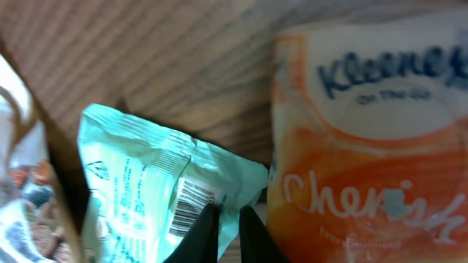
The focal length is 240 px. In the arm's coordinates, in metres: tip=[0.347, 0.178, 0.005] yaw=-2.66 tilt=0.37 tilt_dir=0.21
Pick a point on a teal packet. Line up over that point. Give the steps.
Teal packet: at (158, 172)
Going straight down, the gripper lands at: (231, 217)
Offset right in the image ≈ -0.033 m
Offset up in the image ≈ 0.014 m
Image right, in the arm's axes = (cos(yaw), sin(yaw)) = (cos(-2.66), sin(-2.66)) = (-0.886, -0.463)
Image up, in the arm's axes = (-sin(yaw), cos(yaw)) = (0.463, -0.886)
Move = offset right * image right + offset up * image up = -0.033 * (-0.886, -0.463) + 0.014 * (0.463, -0.886) = (0.036, 0.003) m
Target = tip + move = (0.347, 0.178) + (0.036, 0.003) = (0.383, 0.181) m
Distance to move = sqrt(0.036^2 + 0.003^2) = 0.036 m
Lined up before moving (within 0.02 m)? 0.036 >= 0.02, so no
